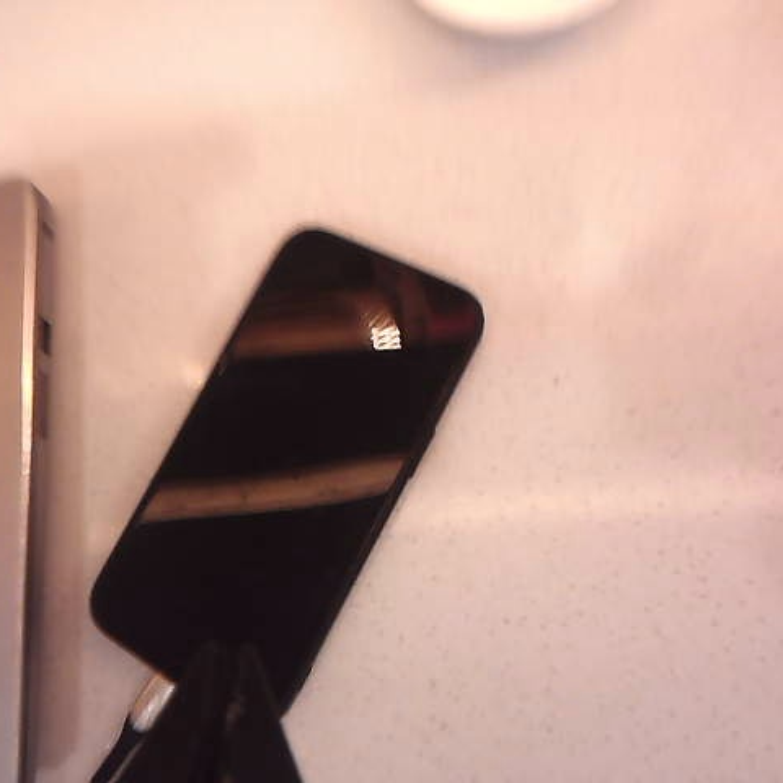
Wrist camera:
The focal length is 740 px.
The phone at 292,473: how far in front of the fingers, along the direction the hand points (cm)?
around 13.9 cm
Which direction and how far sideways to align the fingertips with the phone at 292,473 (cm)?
0.3 cm right
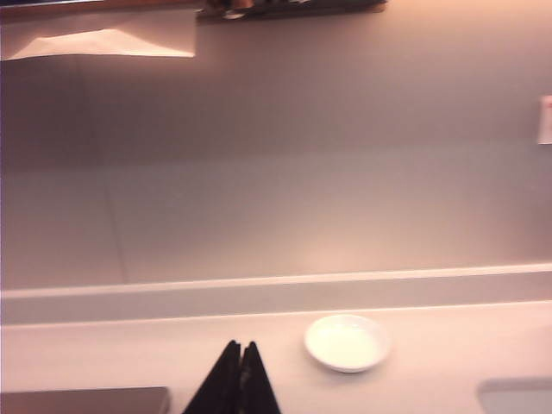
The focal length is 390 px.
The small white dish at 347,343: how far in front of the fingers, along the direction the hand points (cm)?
around 27.2 cm
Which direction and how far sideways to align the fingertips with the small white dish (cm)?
8.7 cm right
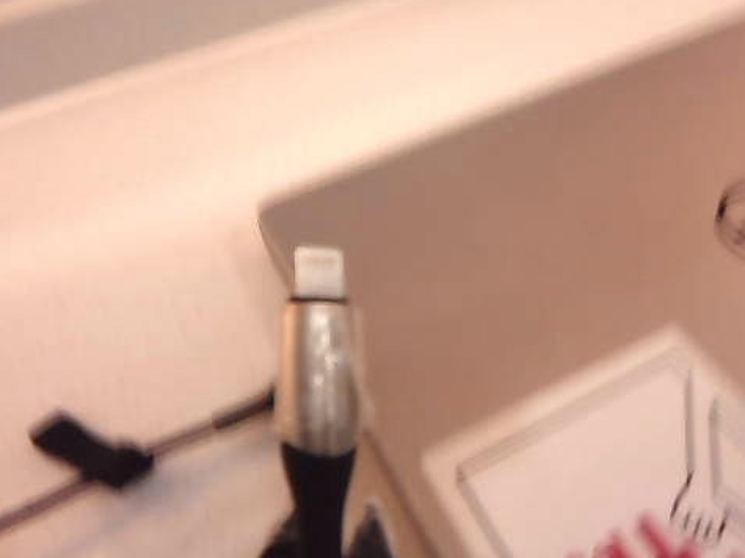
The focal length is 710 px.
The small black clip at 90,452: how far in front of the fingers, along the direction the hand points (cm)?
around 10.5 cm
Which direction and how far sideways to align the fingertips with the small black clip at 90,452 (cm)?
9.2 cm left
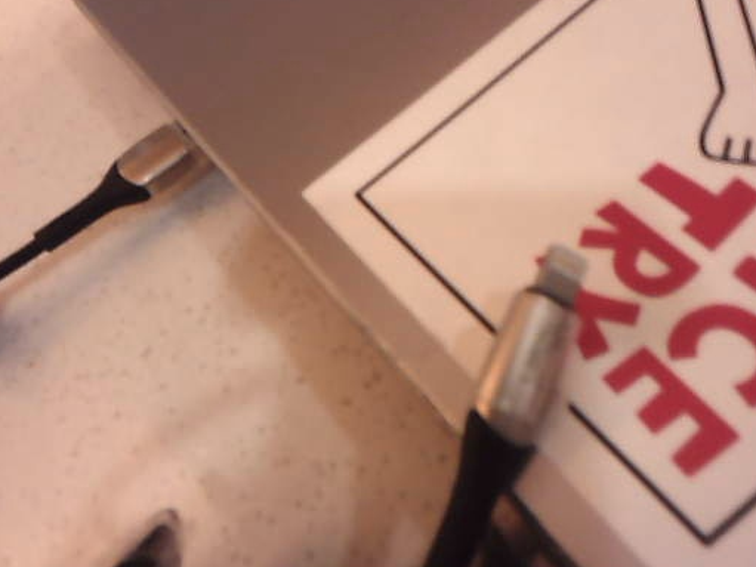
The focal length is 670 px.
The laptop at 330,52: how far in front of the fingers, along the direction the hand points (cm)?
around 8.4 cm
